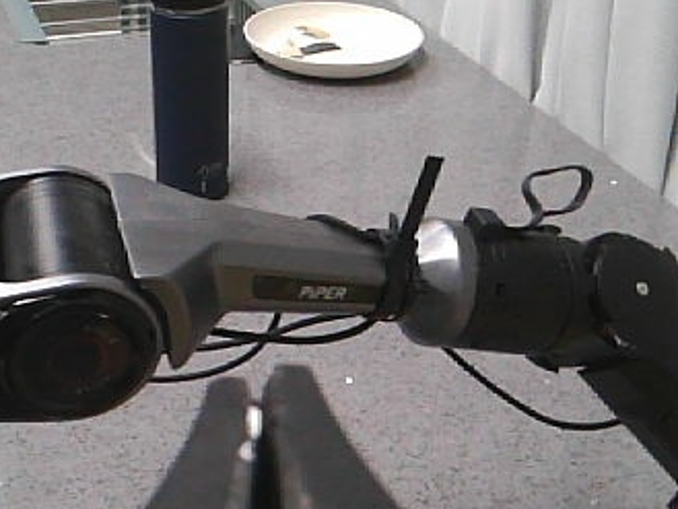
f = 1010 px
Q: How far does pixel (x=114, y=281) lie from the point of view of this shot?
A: ~322 mm.
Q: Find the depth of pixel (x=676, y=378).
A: ~462 mm.
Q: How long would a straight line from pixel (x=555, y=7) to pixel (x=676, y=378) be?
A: ~720 mm.
